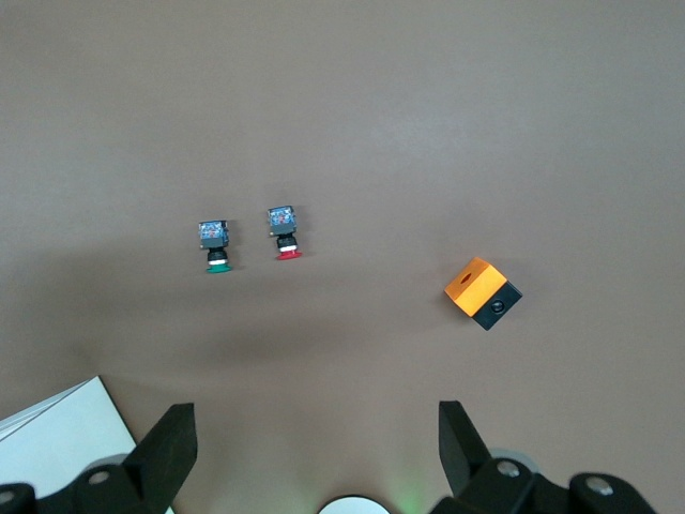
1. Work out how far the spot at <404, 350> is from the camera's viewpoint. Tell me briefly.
The range from the camera to the spot at <404, 350> is 66.6 cm.
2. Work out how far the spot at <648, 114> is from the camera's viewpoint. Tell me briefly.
The range from the camera to the spot at <648, 114> is 59.6 cm.
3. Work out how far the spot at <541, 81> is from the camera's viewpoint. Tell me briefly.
The range from the camera to the spot at <541, 81> is 59.5 cm.
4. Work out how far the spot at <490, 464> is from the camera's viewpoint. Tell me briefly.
The range from the camera to the spot at <490, 464> is 10.5 cm.
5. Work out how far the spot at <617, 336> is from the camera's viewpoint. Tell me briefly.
The range from the camera to the spot at <617, 336> is 65.0 cm.
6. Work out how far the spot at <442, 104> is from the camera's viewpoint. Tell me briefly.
The range from the camera to the spot at <442, 104> is 60.6 cm.
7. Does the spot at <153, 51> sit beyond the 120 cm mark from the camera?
no
